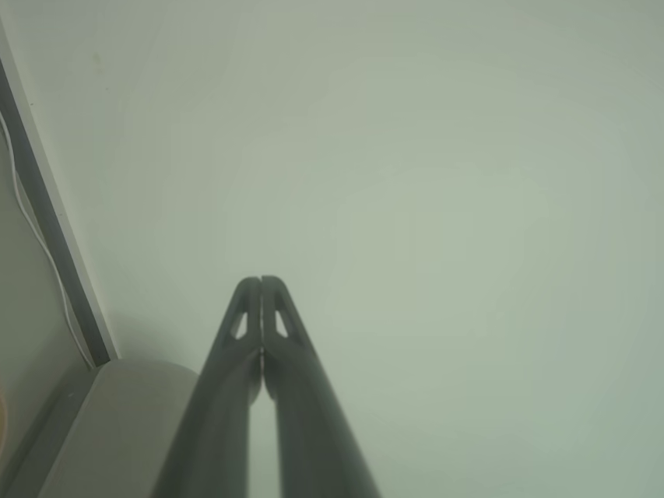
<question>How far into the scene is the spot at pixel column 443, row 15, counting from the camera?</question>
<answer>23.8 inches</answer>
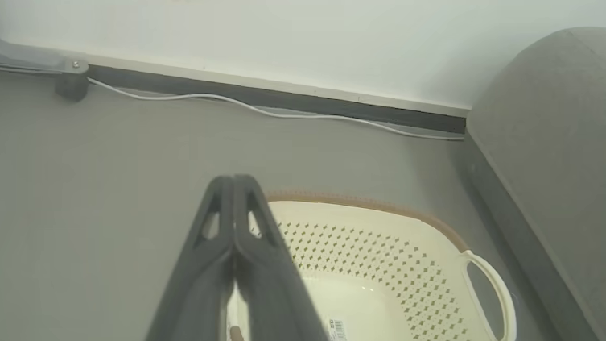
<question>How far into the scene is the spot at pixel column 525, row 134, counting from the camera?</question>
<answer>25.8 inches</answer>
